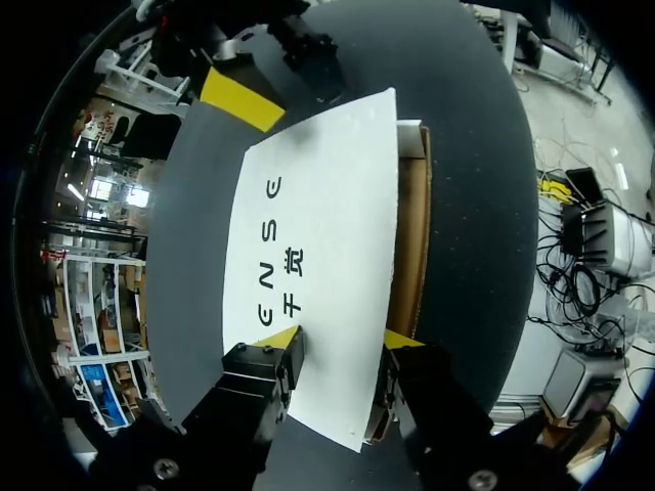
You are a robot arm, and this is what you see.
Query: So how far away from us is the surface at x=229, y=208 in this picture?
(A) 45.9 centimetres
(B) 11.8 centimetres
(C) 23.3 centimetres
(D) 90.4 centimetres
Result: (C) 23.3 centimetres
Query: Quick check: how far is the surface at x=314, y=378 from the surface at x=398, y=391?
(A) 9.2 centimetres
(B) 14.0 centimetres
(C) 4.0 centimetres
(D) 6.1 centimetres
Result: (D) 6.1 centimetres
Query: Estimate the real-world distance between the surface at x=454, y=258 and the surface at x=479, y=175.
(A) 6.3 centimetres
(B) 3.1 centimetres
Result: (A) 6.3 centimetres
